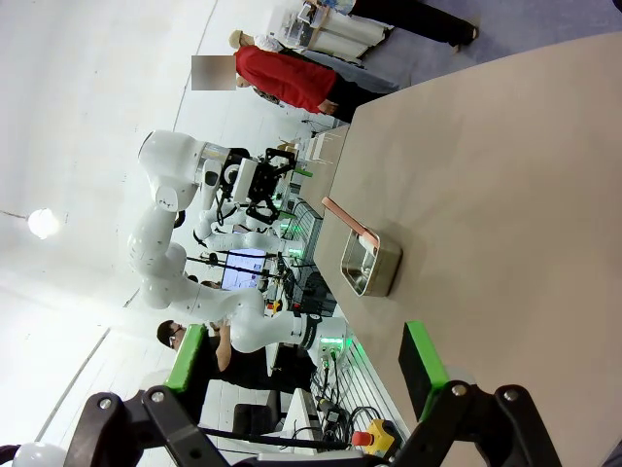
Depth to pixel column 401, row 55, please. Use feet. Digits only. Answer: 10.6
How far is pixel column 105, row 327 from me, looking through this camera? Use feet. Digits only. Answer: 11.4
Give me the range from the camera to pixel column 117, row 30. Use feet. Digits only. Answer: 11.2
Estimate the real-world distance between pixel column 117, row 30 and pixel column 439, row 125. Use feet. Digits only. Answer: 15.1
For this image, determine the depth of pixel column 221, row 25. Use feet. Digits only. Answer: 12.3
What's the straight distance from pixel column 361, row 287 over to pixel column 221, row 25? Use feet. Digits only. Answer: 14.0
